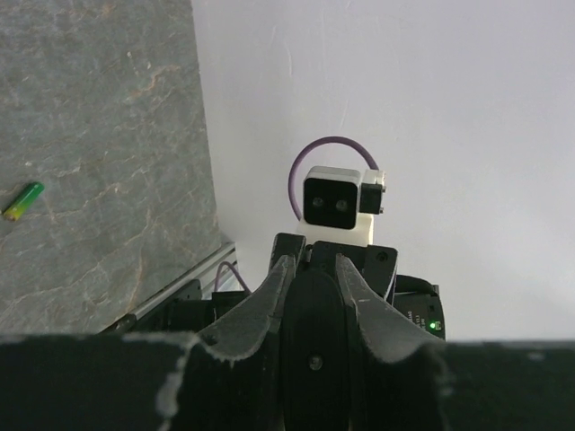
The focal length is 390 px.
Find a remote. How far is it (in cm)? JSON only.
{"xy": [321, 349], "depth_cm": 8.9}
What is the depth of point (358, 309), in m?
0.094
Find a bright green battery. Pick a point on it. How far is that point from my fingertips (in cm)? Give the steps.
Where the fingertips would meet: pixel (314, 266), depth ≈ 14.9 cm
Bright green battery: pixel (24, 199), depth ≈ 33.1 cm
Forward = object depth − fingertip depth = 33.1 − 14.9 = 18.2 cm
Right of the fingertips ≈ -25.4 cm
Down from the fingertips ≈ -3.3 cm
Total distance = √(forward² + right² + down²) = √(18.2² + (-25.4)² + (-3.3)²) = 31.4 cm
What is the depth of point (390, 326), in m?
0.084
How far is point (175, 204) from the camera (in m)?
0.613
